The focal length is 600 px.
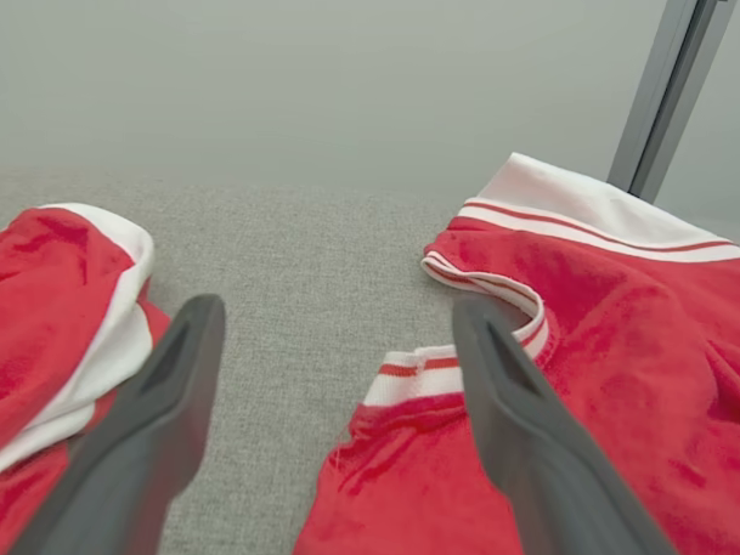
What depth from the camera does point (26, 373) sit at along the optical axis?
181mm

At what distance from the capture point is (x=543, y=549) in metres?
0.069

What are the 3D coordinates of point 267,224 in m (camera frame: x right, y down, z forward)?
(-0.057, -0.030, 0.334)

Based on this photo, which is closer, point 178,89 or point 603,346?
point 603,346

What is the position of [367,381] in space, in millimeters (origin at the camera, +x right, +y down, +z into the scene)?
(-1, 40, 229)

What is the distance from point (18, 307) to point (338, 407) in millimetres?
120

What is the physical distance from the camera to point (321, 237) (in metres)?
0.325

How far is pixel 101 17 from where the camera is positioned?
1.987ft

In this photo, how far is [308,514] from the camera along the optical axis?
6.65 inches

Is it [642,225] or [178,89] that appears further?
[178,89]

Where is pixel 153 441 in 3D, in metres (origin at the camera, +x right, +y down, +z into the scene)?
(-0.028, 0.021, 0.075)

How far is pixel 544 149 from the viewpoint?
654 mm

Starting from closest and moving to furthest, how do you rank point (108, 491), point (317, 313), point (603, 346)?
point (108, 491) < point (603, 346) < point (317, 313)

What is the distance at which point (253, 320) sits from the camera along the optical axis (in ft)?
0.837

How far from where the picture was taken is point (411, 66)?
615 mm

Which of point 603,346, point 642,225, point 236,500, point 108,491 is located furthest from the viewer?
point 642,225

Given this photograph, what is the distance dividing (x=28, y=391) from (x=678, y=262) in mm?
295

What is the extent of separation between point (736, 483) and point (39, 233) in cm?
27.7

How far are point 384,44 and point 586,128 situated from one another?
0.233 meters

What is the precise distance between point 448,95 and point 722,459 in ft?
1.638

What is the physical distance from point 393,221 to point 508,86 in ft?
1.122

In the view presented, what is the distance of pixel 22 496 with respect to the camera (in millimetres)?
167

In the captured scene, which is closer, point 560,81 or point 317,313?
point 317,313
